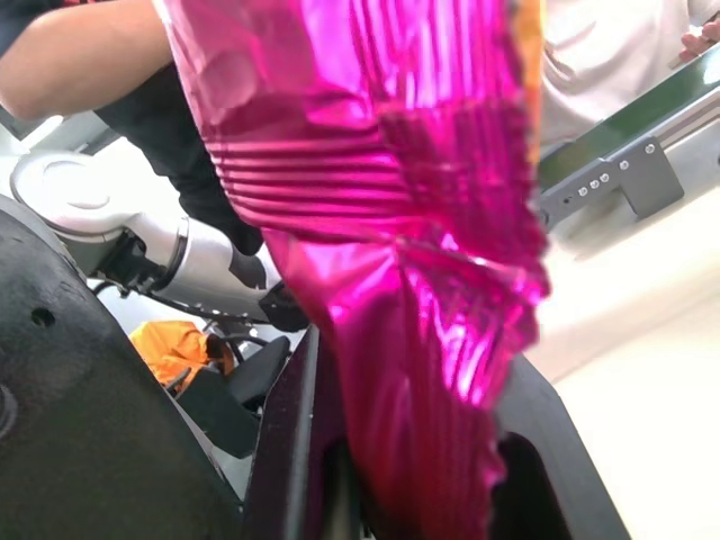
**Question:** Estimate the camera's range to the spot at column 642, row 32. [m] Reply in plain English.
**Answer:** The spot at column 642, row 32 lies at roughly 0.694 m from the camera.

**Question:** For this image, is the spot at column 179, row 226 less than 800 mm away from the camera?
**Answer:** yes

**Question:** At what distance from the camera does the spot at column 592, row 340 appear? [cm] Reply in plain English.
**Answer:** Measured from the camera, the spot at column 592, row 340 is 33.0 cm away.

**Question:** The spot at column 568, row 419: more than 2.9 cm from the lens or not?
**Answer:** yes

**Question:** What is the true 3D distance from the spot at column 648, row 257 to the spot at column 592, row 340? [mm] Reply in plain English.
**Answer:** The spot at column 648, row 257 and the spot at column 592, row 340 are 94 mm apart.

